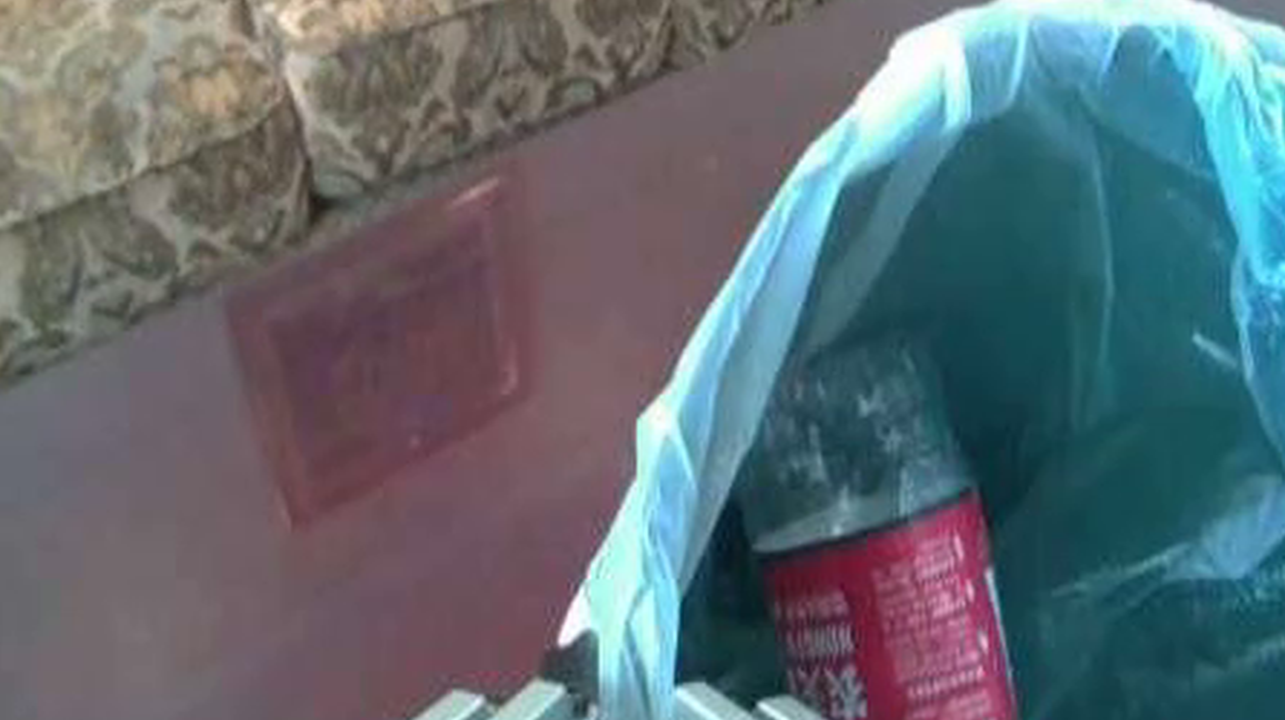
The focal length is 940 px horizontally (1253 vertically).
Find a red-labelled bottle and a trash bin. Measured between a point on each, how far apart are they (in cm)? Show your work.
Red-labelled bottle: pixel (888, 594), depth ~ 25.5 cm
Trash bin: pixel (1122, 318), depth ~ 27.0 cm
Difference in the image plane ~ 9.3 cm
Depth difference = 27.0 - 25.5 = 1.5 cm
Total distance = sqrt(difference in the image plane**2 + depth difference**2) = sqrt(9.3**2 + 1.5**2) = 9.4 cm
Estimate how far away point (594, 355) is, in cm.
70.6
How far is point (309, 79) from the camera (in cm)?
113.1
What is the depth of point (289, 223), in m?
1.18
